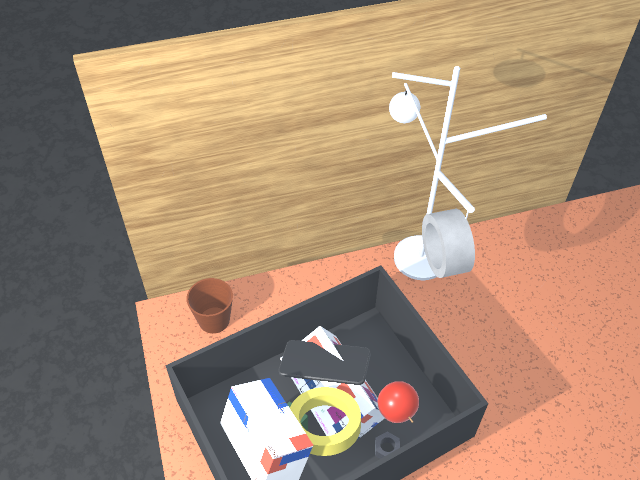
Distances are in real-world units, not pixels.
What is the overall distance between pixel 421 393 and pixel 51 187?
1911mm

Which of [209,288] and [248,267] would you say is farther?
[248,267]

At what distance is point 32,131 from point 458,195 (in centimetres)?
222.1

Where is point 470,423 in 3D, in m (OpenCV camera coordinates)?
(0.233, 0.284, 1.119)

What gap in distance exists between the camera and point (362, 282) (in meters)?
1.249

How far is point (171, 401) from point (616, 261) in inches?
34.81

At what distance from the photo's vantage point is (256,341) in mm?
1205

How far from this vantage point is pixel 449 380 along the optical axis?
1169mm

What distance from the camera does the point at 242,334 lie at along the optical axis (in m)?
1.166

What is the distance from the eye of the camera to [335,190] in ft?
5.936

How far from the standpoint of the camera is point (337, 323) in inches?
51.49

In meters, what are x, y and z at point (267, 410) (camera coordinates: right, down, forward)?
(-0.076, 0.246, 1.042)

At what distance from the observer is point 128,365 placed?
2.213m

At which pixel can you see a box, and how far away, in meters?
(265,432), 1.008 meters

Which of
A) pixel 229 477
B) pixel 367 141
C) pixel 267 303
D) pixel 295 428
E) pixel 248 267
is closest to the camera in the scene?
pixel 295 428

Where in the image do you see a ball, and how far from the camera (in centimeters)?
(403, 108), 129.6 centimeters

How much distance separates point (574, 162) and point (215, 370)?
1276 mm

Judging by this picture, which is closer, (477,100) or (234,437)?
(234,437)

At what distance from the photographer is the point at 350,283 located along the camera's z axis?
4.035 ft
